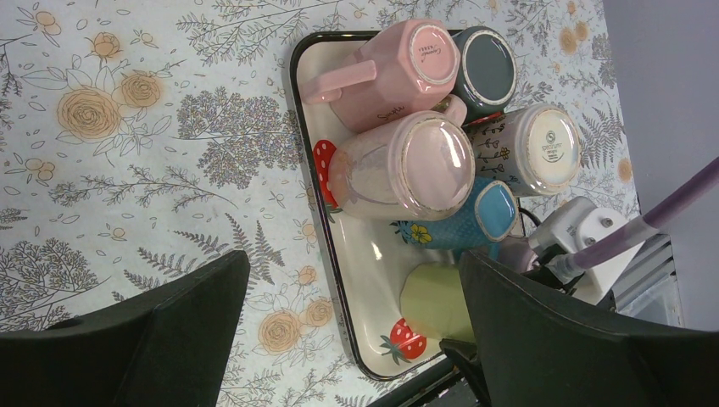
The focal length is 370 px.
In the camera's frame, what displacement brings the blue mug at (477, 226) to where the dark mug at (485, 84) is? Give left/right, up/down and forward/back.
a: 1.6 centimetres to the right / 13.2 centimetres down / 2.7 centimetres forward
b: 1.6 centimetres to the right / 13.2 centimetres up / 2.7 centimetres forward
b
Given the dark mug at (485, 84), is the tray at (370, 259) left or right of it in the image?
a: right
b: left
b
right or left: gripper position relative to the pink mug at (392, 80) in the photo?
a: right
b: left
b
